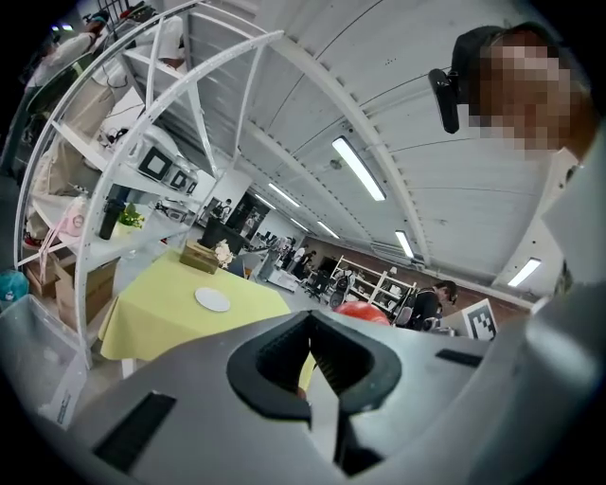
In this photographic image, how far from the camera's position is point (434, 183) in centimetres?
156.4

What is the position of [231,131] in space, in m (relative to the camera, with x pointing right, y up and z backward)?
(-0.804, 1.187, -1.220)

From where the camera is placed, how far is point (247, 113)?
2158mm

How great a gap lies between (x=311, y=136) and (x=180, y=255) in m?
2.552

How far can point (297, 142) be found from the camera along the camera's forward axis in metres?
2.478

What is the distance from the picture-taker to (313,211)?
201.04 inches

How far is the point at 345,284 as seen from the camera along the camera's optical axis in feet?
11.020

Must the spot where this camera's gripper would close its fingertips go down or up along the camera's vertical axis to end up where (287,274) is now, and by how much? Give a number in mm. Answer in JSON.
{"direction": "down", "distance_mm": 916}

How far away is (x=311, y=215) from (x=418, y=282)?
13.294 feet

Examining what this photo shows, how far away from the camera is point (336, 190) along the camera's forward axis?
3.410 meters

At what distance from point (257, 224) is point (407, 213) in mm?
4661

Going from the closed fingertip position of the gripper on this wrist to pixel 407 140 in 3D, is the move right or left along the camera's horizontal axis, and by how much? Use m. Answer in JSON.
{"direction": "right", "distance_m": 1.236}

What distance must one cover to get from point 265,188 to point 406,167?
456.8 centimetres

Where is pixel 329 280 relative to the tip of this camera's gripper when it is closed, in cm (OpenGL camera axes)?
(78.4, -132.4, -462.6)

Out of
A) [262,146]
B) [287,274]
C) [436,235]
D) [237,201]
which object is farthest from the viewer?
[237,201]

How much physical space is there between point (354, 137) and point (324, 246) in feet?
13.771

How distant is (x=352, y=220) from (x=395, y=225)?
4.297 ft

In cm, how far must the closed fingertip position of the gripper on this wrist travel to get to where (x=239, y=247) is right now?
159.5

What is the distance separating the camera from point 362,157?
6.641 ft

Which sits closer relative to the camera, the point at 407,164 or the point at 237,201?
the point at 407,164

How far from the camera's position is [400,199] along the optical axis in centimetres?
206.6

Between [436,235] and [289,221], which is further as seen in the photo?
[289,221]

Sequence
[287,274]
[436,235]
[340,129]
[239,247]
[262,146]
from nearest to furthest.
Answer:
[239,247]
[340,129]
[436,235]
[262,146]
[287,274]

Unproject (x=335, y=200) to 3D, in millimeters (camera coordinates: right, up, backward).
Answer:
(814, 1101, -3772)

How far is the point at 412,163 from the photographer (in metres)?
1.553

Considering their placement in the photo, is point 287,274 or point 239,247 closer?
point 239,247

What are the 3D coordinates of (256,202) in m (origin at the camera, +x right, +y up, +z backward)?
(-1.829, 1.415, -5.004)
